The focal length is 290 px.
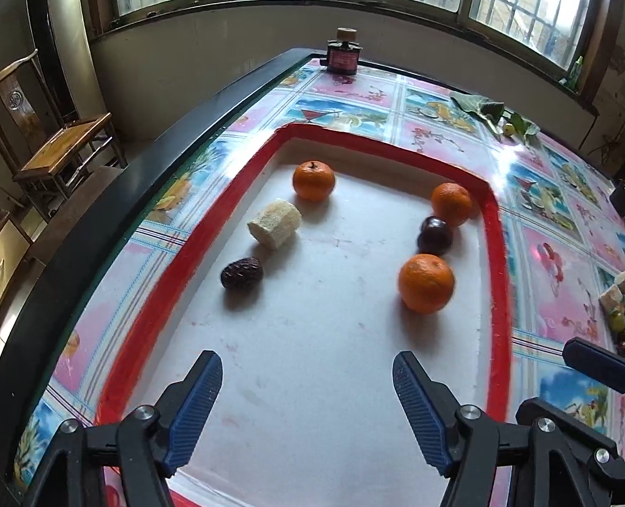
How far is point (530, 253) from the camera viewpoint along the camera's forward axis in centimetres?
22.5

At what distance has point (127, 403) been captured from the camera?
0.400ft

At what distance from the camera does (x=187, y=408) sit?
0.072 m

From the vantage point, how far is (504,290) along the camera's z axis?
0.166 metres

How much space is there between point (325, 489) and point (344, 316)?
10.4 cm

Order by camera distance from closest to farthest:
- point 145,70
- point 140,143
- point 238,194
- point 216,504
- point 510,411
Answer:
1. point 216,504
2. point 510,411
3. point 238,194
4. point 145,70
5. point 140,143

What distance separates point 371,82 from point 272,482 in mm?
549

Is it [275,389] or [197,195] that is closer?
[275,389]

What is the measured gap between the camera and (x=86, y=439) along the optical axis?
0.052m

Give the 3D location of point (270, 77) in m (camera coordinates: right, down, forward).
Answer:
(-0.067, -0.291, 0.406)

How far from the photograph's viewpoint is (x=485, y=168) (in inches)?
11.91

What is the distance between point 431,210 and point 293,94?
10.88 inches

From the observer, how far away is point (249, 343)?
159mm

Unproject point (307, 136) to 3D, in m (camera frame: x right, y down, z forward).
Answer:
(-0.004, -0.113, 0.262)

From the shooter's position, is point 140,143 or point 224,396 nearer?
point 224,396

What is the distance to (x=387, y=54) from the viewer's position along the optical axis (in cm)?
98.9

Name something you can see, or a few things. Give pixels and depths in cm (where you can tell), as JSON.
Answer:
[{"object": "dark date", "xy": [242, 272], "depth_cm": 17.2}, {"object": "dark plum", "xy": [435, 235], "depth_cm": 19.1}, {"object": "red-rimmed white tray", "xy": [499, 262], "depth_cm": 18.2}, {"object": "pale fruit chunk", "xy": [275, 223], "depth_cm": 18.4}, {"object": "wooden chair", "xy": [64, 150]}]

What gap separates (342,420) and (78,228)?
273 mm
